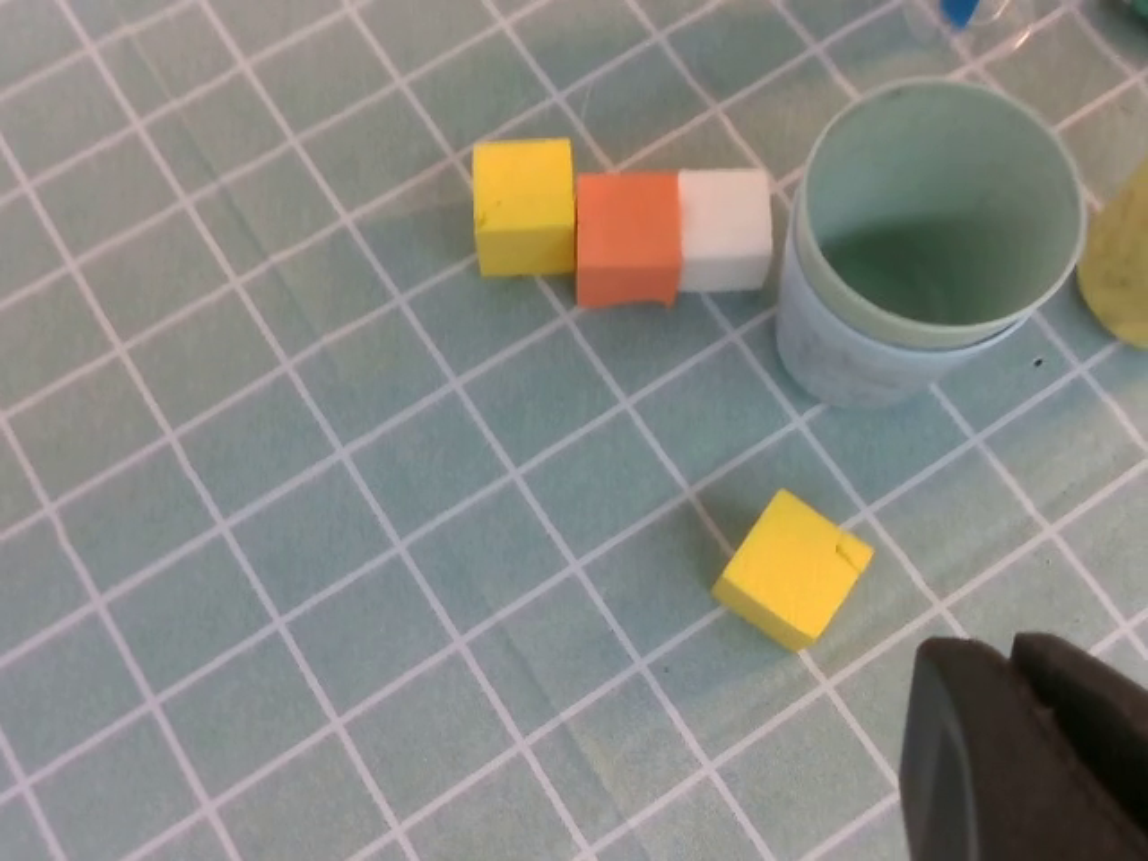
Operator: Could a parallel gripper set to 49 mm close around the white block at (727,225)?
Robot: Yes.
Operator: From this vantage point, how far off is the white block at (727,225)? Answer in mm. No need to be exact. Digits only.
Robot: 380
